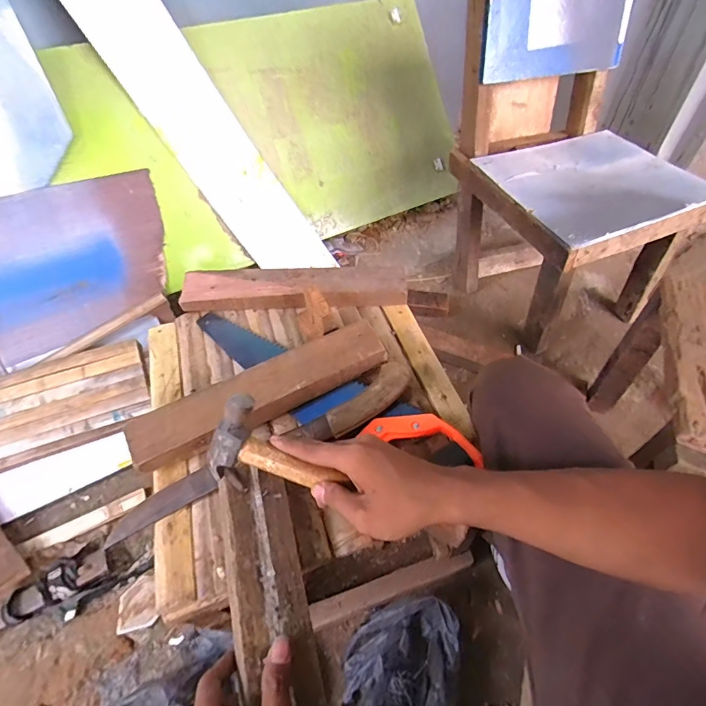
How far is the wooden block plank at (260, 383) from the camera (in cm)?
52.2
